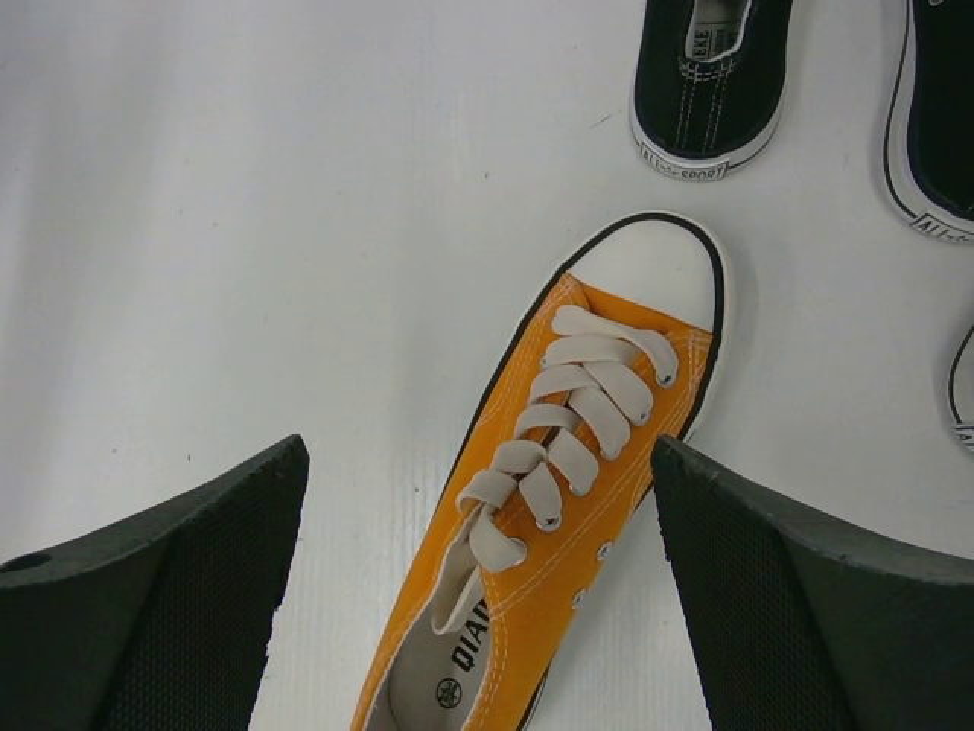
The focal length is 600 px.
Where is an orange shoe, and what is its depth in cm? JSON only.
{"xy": [611, 364], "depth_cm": 21.6}
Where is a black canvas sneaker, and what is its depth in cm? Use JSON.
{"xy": [708, 87], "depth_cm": 21.0}
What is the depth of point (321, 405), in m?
0.306
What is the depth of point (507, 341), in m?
0.283
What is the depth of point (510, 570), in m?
0.200
